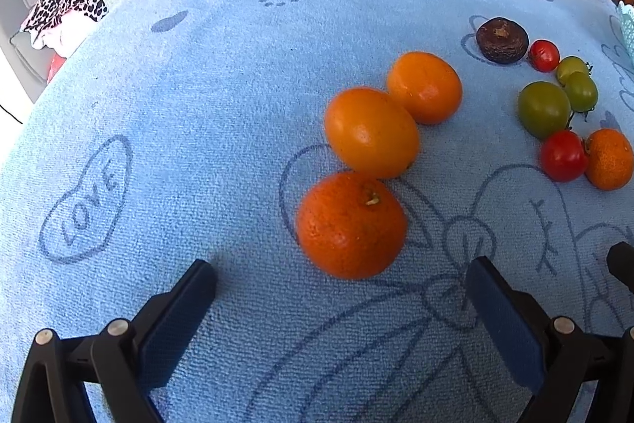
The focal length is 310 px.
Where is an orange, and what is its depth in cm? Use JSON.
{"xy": [350, 222], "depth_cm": 9.5}
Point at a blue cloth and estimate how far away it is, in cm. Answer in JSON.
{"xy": [175, 141], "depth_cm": 14.4}
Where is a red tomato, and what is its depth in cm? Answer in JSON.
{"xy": [565, 161], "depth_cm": 13.2}
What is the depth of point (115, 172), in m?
0.13
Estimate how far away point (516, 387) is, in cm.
8.8
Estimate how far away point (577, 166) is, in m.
0.13
